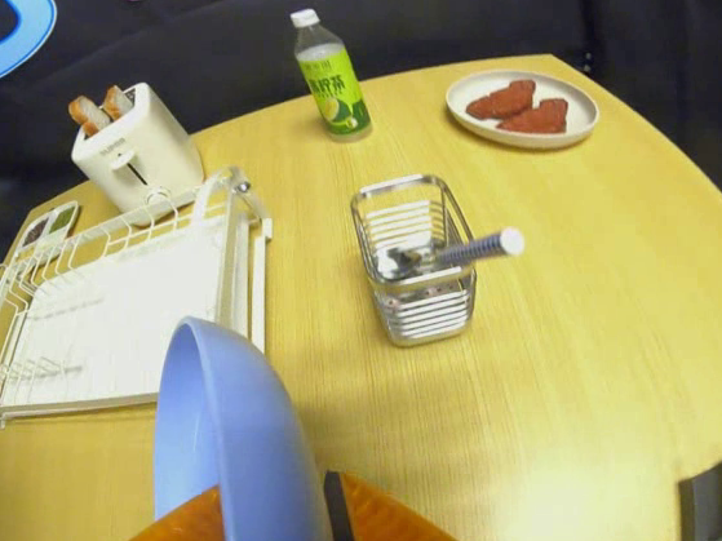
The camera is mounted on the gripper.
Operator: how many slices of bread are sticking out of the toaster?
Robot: there are two slices of bread sticking out.
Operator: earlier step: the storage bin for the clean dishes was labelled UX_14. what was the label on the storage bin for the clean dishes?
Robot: it was UX_14
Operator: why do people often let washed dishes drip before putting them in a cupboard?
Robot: so they don't trap moisture in the cupboard, which can lead to musty smells or mould.
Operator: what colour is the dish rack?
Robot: it's white
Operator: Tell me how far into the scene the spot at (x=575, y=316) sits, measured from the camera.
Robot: 11.8 inches, roughly.
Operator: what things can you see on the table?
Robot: there's a toaster with bread, a drink bottle, a dish rack, a metal basket with a handled utensil in it, and a plate with reddish-brown pieces of food.
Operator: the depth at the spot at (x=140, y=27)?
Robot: Close to 20.3 inches.
